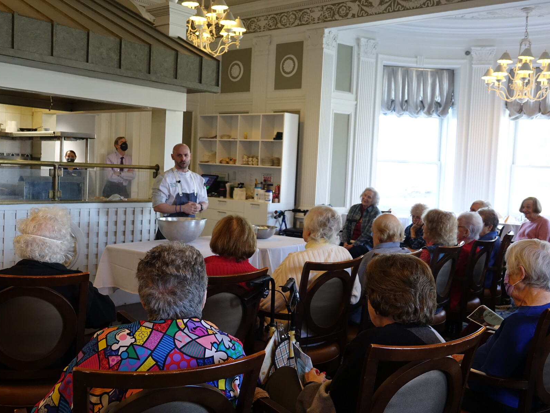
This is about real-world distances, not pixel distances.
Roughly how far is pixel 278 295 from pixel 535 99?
5.81 metres

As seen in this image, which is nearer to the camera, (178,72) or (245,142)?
(178,72)

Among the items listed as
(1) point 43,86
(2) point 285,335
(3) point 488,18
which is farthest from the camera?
(3) point 488,18

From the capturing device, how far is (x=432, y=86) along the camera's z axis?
28.3 ft

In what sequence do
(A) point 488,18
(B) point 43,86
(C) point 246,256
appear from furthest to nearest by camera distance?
1. (A) point 488,18
2. (B) point 43,86
3. (C) point 246,256

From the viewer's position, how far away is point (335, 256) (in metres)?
2.97

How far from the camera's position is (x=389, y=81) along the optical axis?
28.3 feet

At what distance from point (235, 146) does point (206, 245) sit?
504cm

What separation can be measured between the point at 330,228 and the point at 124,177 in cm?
251

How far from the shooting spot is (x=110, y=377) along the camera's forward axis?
3.68 ft

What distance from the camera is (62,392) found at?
4.56 ft

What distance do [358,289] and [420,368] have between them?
1624 millimetres

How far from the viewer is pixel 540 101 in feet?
26.3

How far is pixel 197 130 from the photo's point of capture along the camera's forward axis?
8.92 meters

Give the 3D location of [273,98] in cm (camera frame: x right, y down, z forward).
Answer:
(-2, -169, 820)

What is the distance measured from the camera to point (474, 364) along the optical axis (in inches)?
87.2

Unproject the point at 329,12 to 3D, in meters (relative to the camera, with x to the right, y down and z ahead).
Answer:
(0.78, -2.78, 7.50)

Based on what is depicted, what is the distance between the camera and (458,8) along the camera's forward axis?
636 centimetres

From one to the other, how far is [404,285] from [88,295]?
129 centimetres

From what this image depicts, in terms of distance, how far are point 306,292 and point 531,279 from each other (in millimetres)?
1013

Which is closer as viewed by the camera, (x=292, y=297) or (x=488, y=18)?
(x=292, y=297)

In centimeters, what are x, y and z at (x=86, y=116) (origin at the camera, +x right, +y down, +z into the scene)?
(-280, -134, 771)

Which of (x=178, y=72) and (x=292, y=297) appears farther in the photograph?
(x=178, y=72)
